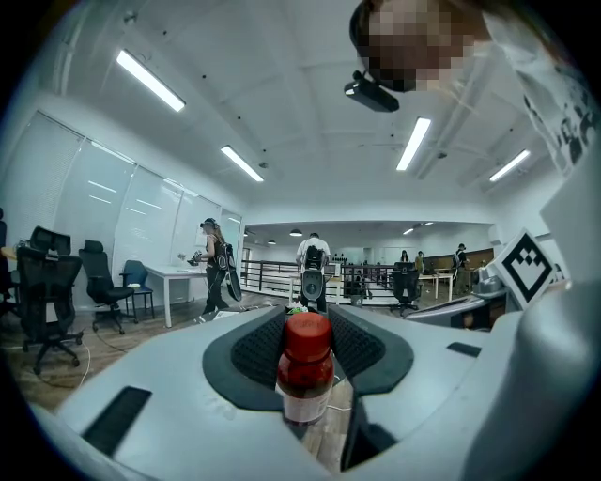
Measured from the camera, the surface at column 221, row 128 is 2.27 meters away.
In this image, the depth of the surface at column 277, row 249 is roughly 6.06 meters.
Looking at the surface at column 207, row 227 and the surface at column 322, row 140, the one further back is the surface at column 322, row 140.
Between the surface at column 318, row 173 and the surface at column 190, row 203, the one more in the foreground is the surface at column 190, row 203.
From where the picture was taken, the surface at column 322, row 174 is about 4.07 meters away.
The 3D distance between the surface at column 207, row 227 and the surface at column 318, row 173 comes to 3.48 meters.
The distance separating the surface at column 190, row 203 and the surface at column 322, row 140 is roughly 3.38 meters.
